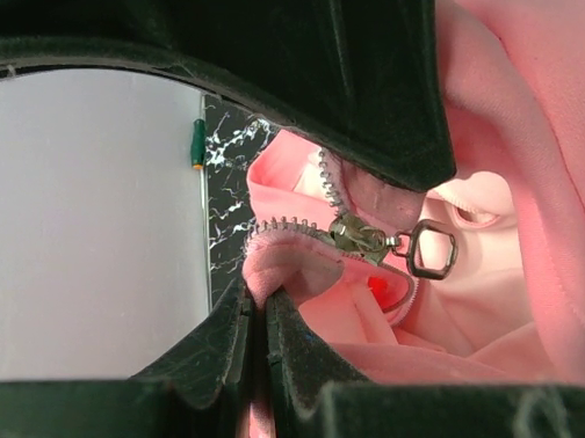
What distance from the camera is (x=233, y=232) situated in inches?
29.04

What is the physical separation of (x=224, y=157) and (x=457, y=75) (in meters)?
0.66

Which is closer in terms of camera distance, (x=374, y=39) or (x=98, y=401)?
(x=98, y=401)

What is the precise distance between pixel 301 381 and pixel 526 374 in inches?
14.49

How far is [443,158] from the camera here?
0.447 ft

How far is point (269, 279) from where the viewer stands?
130 millimetres

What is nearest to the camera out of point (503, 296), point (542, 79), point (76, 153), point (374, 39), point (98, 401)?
point (98, 401)

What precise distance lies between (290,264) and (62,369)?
60.4 centimetres

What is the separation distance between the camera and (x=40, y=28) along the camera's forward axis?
8.8cm

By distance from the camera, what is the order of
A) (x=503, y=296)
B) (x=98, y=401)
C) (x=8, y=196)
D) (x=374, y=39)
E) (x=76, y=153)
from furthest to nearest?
(x=76, y=153), (x=8, y=196), (x=503, y=296), (x=374, y=39), (x=98, y=401)

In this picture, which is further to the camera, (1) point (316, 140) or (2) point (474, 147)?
(2) point (474, 147)

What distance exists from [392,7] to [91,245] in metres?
0.65

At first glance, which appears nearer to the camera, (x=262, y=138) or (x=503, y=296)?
(x=503, y=296)

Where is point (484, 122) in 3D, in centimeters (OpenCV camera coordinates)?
(5.5, -2.8, 14.6)

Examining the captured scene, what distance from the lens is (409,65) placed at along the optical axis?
0.12m

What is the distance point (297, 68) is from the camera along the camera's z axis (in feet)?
0.38

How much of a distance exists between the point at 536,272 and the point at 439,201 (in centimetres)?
29.8

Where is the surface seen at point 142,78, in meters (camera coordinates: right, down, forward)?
(-0.245, -0.229, 0.808)

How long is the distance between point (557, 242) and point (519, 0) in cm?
7.3

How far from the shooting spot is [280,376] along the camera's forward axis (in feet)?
0.26

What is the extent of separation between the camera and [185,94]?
33.85 inches

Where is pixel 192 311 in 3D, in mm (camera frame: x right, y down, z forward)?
(-157, 143, 772)

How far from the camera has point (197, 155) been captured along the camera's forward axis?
2.713 feet
